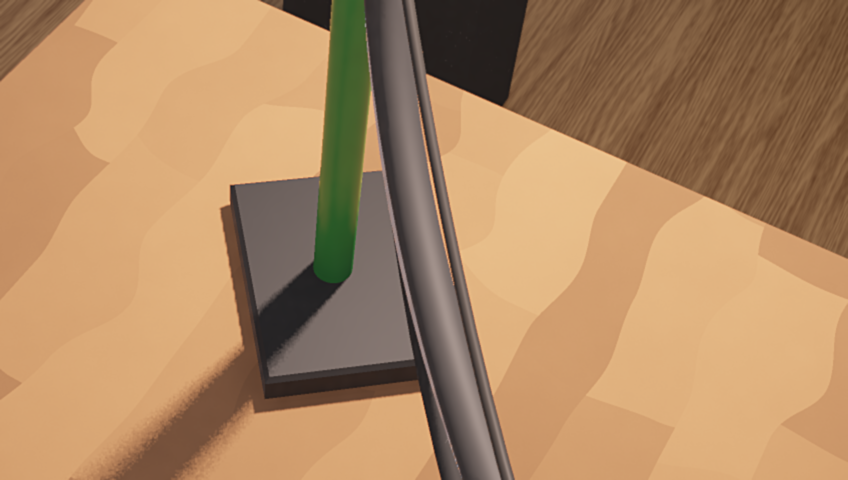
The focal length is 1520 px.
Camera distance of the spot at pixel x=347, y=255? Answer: Approximately 24.7 inches.
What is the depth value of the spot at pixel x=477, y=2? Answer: Roughly 66.6 inches.
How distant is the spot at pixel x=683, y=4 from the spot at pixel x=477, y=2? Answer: I get 23.4 inches.
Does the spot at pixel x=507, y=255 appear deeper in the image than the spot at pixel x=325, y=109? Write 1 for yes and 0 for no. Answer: 1
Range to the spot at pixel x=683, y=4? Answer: 86.2 inches or so.
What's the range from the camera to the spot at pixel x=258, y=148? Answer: I'd estimate 27.7 inches.
